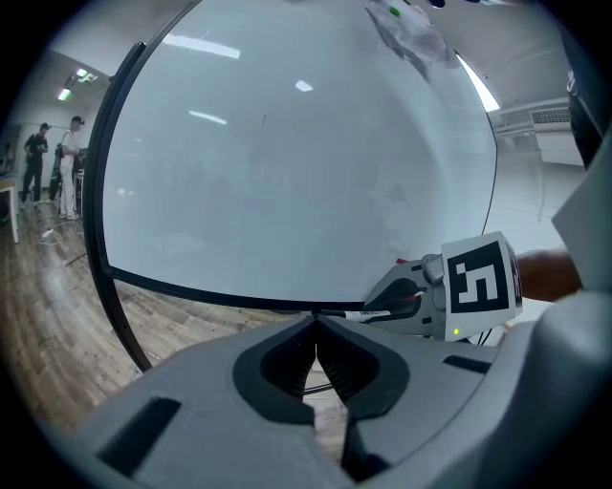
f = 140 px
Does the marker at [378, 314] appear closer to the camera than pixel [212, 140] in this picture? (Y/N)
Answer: N
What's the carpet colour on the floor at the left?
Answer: The floor at the left isn't carpeted, it has a wood-plank look.
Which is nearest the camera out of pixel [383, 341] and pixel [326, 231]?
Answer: pixel [383, 341]
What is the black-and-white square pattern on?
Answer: It's on the white block attached to the other gripper at the right.
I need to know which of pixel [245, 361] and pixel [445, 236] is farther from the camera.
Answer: pixel [445, 236]
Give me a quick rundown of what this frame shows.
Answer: A fisheye view past a grey gripper with black fingertips, facing a large whiteboard, with a second tagged gripper at the right and people standing in the room at the far left.
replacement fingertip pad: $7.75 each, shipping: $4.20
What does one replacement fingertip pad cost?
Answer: One replacement fingertip pad costs $7.75.
